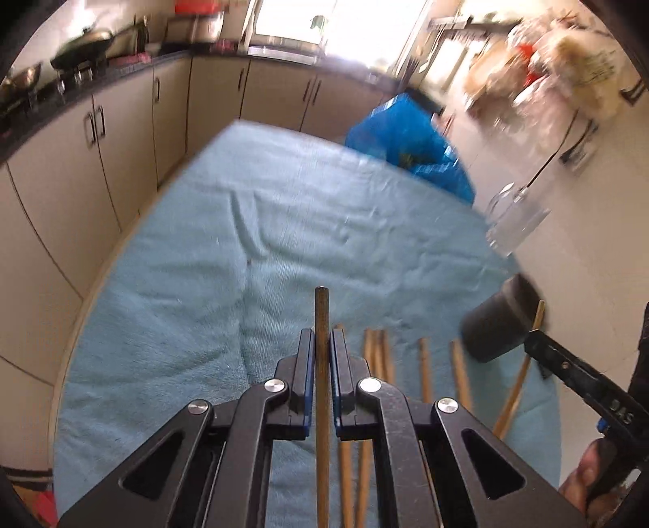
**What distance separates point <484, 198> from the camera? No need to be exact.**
about 75 cm

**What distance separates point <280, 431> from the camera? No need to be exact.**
about 7 cm

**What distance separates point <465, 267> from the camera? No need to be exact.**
about 36 cm

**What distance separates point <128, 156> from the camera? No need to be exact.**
about 76 cm

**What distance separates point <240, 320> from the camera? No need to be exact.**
about 21 cm

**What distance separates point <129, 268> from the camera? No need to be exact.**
about 19 cm

